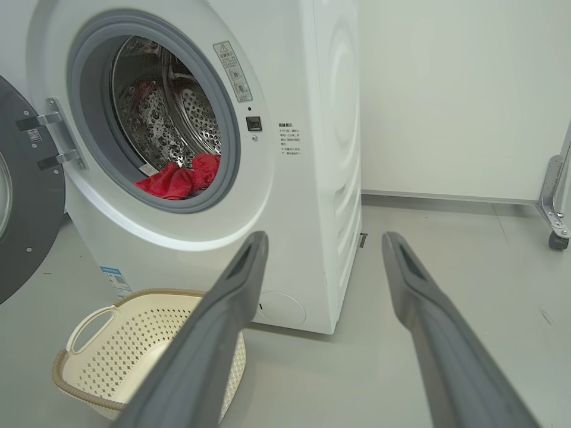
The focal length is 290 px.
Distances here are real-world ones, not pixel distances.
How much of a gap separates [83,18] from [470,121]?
0.932 m

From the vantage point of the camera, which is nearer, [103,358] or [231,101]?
[231,101]

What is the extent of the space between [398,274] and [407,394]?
1.764 feet

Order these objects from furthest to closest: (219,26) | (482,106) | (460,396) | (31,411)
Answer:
(482,106) > (31,411) > (219,26) > (460,396)

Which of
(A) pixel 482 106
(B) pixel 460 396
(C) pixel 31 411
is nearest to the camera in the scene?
(B) pixel 460 396

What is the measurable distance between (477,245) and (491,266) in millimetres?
100

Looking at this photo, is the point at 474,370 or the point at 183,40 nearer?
the point at 474,370

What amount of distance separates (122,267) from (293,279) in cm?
43.1

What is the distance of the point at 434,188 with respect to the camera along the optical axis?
3.201 feet

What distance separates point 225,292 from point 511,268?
2.990 feet

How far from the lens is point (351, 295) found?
2.406 feet

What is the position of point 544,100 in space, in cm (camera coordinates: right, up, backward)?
(71.3, 31.7, -74.7)

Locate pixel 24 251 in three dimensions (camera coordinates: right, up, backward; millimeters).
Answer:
(-457, -66, -528)

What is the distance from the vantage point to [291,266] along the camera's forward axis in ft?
1.761

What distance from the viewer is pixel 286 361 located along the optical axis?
0.596m

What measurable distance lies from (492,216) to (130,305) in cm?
111.8

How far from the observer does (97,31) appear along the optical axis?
1.523ft

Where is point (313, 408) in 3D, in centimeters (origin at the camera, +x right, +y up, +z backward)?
(4.7, -35.4, -49.7)

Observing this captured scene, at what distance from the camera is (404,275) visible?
0.087m

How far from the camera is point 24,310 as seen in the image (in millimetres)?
861

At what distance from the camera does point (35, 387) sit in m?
0.618

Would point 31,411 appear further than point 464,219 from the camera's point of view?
No

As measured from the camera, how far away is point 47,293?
3.000ft
